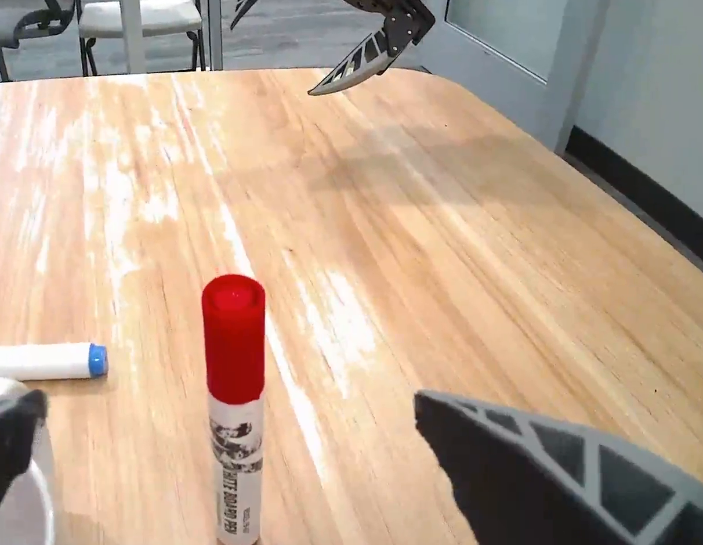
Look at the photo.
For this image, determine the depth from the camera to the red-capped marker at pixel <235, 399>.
15.7 cm
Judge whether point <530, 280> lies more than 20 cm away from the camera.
yes
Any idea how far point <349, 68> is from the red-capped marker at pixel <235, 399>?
31.3 cm
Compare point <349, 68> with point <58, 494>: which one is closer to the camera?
point <58, 494>
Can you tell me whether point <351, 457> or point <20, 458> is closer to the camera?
point <20, 458>
